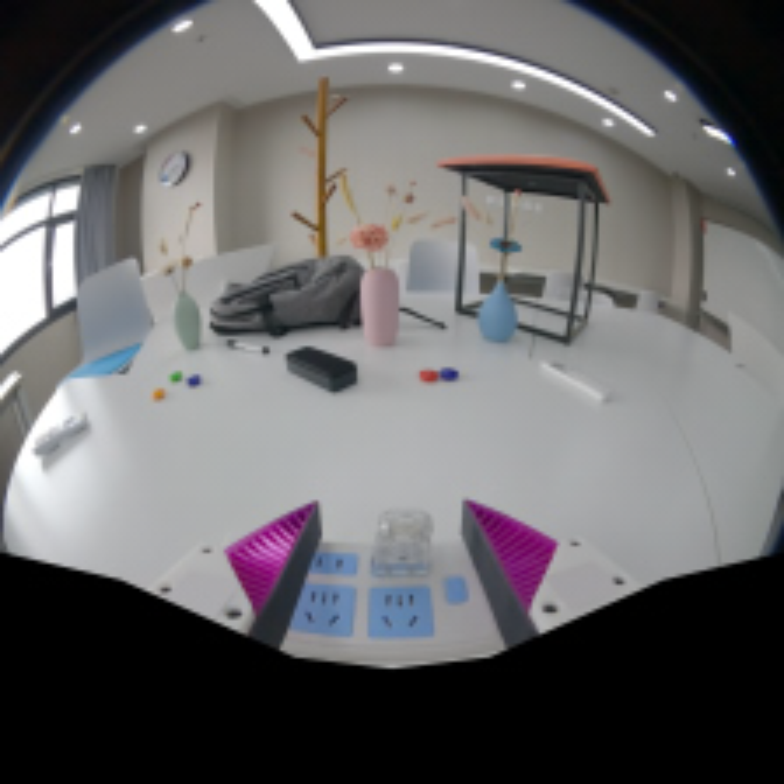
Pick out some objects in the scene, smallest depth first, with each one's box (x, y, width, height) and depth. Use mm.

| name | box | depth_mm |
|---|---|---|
| white blue power strip | [147, 539, 493, 126] | 140 |
| clear plastic block | [371, 508, 63, 70] | 151 |
| black case | [287, 346, 70, 46] | 459 |
| pink vase | [360, 270, 39, 76] | 567 |
| green vase | [175, 290, 25, 60] | 601 |
| blue vase | [480, 280, 38, 63] | 617 |
| gray backpack | [210, 256, 154, 80] | 690 |

